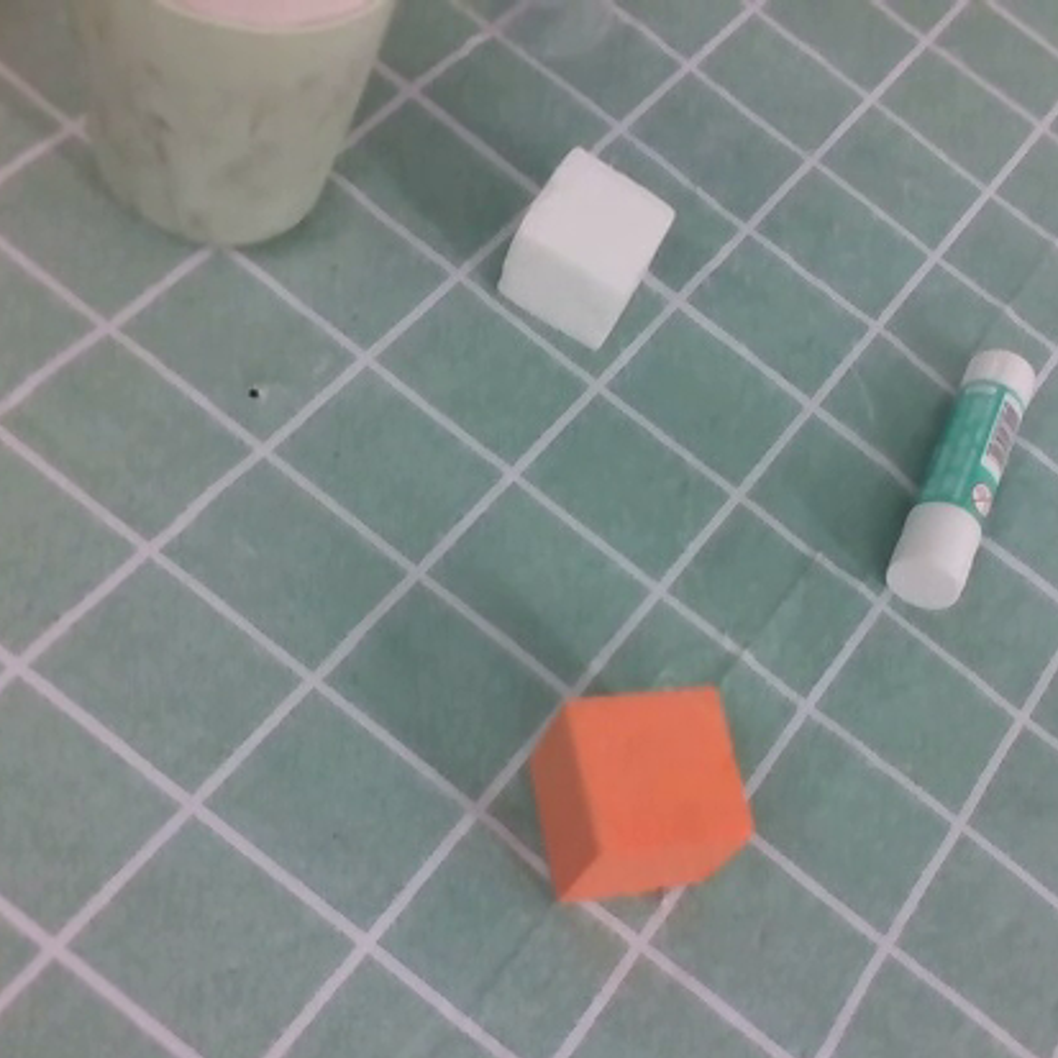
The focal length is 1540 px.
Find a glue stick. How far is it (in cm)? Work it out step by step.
Location: (928, 575)
Edges: (927, 466), (995, 490)
Span in the image = √((995 − 927)² + (490 − 466)²) = 72 px
Actual span ≈ 1.9 cm
Depth = focal length × actual span / span in the image = 1540 × 1.9 / 72 = 40.6 cm
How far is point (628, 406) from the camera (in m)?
0.426
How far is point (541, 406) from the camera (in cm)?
41.7
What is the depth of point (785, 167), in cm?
48.6
